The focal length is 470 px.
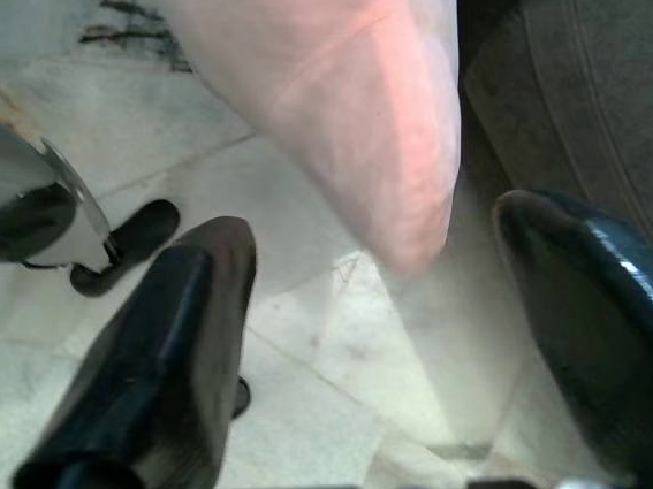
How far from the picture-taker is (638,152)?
0.40m

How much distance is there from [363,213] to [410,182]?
0.096ft

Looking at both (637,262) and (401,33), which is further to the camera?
(401,33)

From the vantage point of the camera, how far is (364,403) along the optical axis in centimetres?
68.8

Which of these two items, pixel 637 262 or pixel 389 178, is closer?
pixel 637 262

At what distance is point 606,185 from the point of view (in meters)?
0.42

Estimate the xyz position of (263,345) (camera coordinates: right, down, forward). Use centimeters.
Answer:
(-9.5, 14.9, 68.8)

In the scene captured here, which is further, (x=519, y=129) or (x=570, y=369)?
(x=519, y=129)

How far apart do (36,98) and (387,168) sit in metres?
0.72

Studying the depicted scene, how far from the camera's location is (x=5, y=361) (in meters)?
0.64

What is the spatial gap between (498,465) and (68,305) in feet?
2.20

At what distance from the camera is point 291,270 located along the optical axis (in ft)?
2.32

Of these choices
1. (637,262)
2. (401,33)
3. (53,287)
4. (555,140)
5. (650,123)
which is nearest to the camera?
(637,262)

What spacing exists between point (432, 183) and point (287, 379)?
1.752 feet

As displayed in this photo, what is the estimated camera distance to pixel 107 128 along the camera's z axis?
71.1cm

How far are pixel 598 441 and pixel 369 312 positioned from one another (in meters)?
0.64

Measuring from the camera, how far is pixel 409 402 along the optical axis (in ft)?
2.30

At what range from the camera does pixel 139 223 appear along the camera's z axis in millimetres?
627

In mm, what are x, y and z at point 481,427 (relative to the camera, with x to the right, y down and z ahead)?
(233, 275, 699)

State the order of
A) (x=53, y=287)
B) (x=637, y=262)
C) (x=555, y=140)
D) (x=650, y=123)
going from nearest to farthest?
(x=637, y=262) → (x=650, y=123) → (x=555, y=140) → (x=53, y=287)

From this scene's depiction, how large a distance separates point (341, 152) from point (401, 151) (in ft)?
0.09

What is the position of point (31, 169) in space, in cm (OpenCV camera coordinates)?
(-23.6, -6.0, 36.8)

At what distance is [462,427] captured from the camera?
695mm
